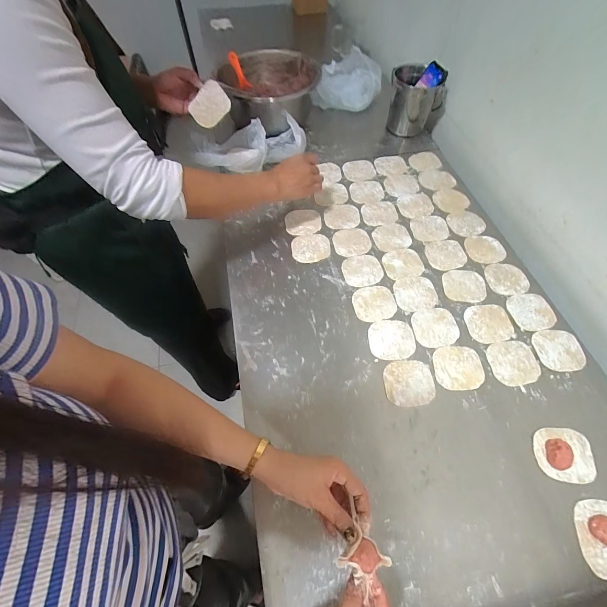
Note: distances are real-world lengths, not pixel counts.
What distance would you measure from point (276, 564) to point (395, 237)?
2.000ft

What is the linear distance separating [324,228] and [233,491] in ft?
3.205

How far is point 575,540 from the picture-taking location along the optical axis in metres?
0.404

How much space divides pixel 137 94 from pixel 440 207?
0.729 metres

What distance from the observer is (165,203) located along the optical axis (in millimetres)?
441

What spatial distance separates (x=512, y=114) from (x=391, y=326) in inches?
25.40

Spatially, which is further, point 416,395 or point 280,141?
point 280,141

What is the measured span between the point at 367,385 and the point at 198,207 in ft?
1.377

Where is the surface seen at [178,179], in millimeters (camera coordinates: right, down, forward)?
(-184, -183, 450)

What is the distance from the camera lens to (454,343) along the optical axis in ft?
1.792

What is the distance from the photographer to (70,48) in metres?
0.360

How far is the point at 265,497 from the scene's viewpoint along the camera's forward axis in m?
0.430

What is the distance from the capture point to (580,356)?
0.530m

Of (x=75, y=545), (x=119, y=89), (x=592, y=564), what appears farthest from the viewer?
(x=119, y=89)

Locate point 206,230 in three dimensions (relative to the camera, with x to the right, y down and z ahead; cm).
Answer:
(-51.1, -38.4, 160.9)

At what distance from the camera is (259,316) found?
22.70 inches

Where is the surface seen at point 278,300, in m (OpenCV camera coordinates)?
(-0.049, -0.006, 0.595)

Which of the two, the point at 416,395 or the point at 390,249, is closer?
the point at 416,395

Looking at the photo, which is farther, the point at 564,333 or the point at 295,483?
the point at 564,333

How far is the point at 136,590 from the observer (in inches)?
9.85

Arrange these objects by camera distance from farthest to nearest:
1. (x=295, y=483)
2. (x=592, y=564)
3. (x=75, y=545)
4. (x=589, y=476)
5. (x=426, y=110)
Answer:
(x=426, y=110), (x=589, y=476), (x=592, y=564), (x=295, y=483), (x=75, y=545)

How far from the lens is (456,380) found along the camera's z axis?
512 millimetres

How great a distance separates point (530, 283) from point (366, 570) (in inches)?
23.04
